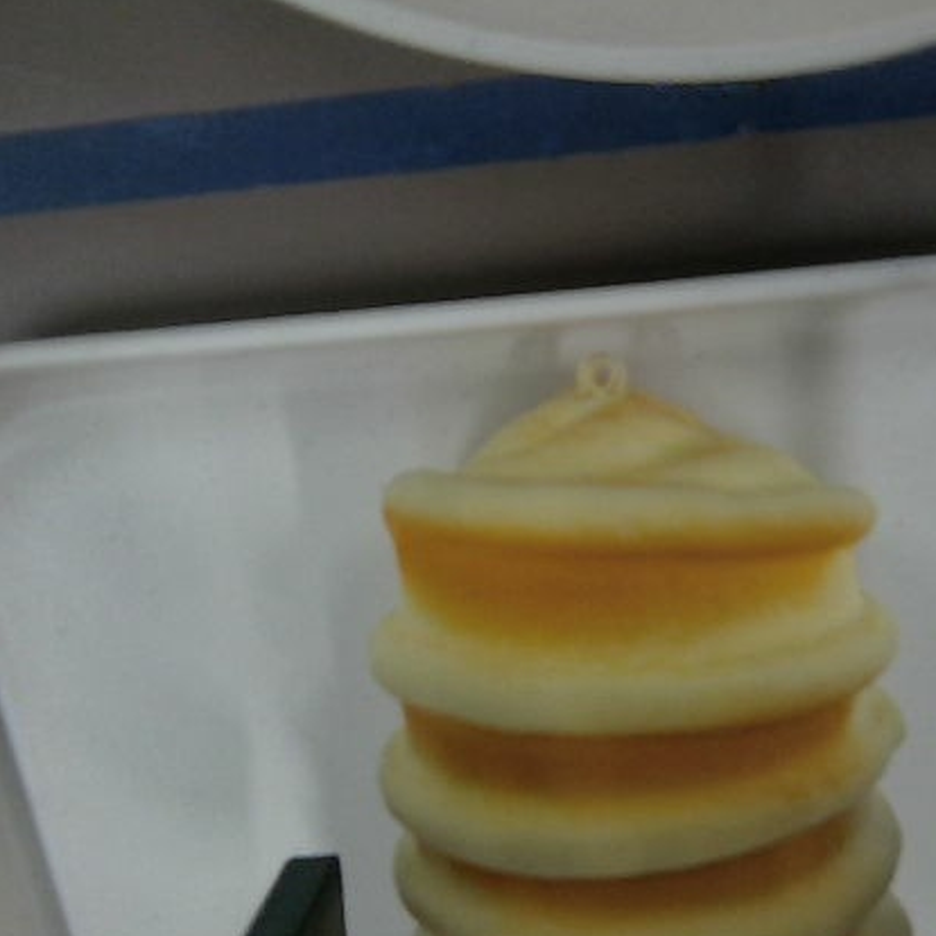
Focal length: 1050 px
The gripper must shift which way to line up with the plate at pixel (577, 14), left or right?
left
